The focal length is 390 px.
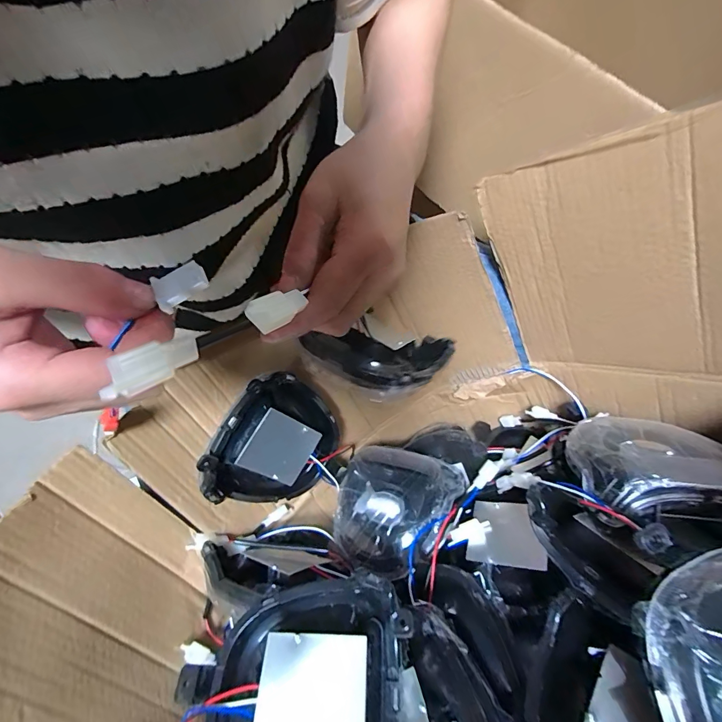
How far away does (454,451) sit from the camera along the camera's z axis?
0.47m

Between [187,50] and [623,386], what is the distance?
44.8 centimetres

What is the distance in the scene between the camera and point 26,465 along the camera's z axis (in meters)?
0.83

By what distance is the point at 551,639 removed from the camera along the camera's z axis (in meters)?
0.27

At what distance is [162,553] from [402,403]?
0.30 meters

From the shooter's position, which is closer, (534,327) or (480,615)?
(480,615)

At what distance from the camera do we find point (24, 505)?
11.46 inches

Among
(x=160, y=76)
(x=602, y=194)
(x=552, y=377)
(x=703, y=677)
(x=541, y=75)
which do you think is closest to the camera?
(x=160, y=76)

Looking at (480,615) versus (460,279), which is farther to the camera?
(460,279)

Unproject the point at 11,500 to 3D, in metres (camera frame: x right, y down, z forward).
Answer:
(-0.694, 0.277, 0.779)

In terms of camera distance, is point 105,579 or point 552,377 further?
point 552,377

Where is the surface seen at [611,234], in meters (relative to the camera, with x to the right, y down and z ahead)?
(0.207, -0.105, 0.324)

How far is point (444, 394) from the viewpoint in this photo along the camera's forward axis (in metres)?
0.52

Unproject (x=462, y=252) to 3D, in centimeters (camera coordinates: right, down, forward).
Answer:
(9.8, -10.5, 38.0)

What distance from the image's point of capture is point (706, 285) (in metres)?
0.30

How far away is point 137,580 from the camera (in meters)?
0.34

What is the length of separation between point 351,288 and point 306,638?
24.1 cm

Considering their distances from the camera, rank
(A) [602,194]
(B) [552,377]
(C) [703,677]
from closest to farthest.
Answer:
1. (C) [703,677]
2. (A) [602,194]
3. (B) [552,377]

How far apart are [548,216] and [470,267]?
3.12 inches

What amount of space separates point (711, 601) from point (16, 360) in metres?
0.32

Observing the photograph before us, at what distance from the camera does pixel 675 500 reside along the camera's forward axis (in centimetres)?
27.4

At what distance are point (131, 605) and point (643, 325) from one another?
1.646 ft

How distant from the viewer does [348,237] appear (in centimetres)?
17.9
